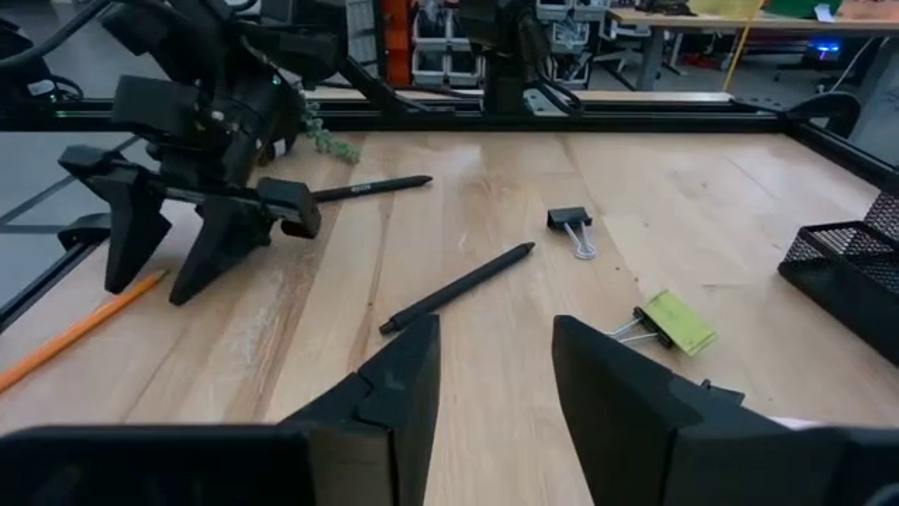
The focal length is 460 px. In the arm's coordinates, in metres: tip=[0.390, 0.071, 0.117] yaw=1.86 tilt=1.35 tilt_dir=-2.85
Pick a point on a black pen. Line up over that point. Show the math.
Black pen: pixel (516, 253)
Spot straight below the gripper: below the picture
Gap right in the picture ≈ 0.035 m
Gap up in the picture ≈ 0.209 m
Picture right, in the arm's axes = (cos(yaw), sin(yaw)) = (cos(1.86), sin(1.86)) = (-0.285, 0.958)
Picture up, in the arm's axes = (-sin(yaw), cos(yaw)) = (-0.958, -0.285)
Move = gap right · picture right + gap up · picture up = 0.035 · (-0.285, 0.958) + 0.209 · (-0.958, -0.285) = (-0.210, -0.026) m
Target = tip + move = (0.390, 0.071) + (-0.210, -0.026) = (0.180, 0.045) m
Distance to move = √((-0.210)² + (-0.026)²) = 0.212 m
Lined up before moving (within 0.02 m)? 0.212 ≥ 0.02, so no
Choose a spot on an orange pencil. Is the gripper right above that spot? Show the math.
Orange pencil: pixel (86, 325)
Spot straight below the gripper: below the picture
Gap right in the picture ≈ -0.244 m
Gap up in the picture ≈ 0.130 m
Picture right, in the arm's axes = (cos(yaw), sin(yaw)) = (cos(1.86), sin(1.86)) = (-0.285, 0.958)
Picture up, in the arm's axes = (-sin(yaw), cos(yaw)) = (-0.958, -0.285)
Move = gap right · picture right + gap up · picture up = -0.244 · (-0.285, 0.958) + 0.130 · (-0.958, -0.285) = (-0.055, -0.271) m
Target = tip + move = (0.390, 0.071) + (-0.055, -0.271) = (0.335, -0.200) m
Distance to move = √((-0.055)² + (-0.271)²) = 0.277 m
Lined up (within 0.02 m)? 0.277 ≥ 0.02, so no
